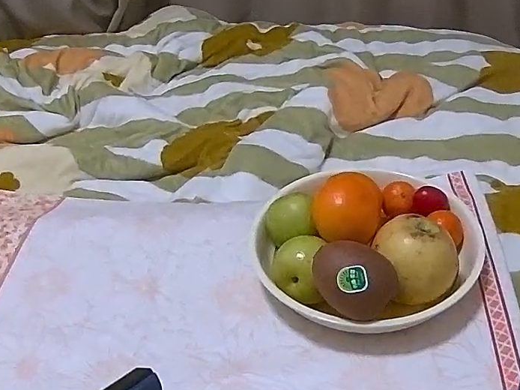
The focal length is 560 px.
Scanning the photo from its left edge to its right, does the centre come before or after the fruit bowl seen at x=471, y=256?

before

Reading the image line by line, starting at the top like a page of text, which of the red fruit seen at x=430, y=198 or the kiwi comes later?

the kiwi

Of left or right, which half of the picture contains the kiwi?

right

